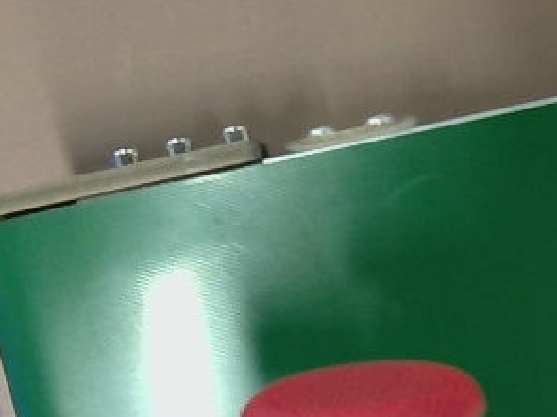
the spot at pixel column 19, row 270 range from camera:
0.224 m
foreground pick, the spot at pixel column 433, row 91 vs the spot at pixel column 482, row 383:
the spot at pixel column 482, row 383
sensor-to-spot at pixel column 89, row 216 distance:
0.222 m
